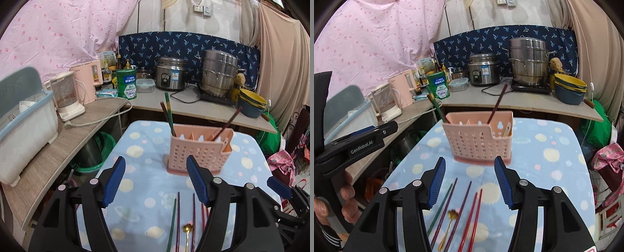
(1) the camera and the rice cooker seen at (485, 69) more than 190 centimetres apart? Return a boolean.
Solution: false
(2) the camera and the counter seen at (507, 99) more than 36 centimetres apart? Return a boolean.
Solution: true
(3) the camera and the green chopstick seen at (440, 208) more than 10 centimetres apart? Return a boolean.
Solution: true
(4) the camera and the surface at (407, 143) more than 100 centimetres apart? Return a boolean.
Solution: false
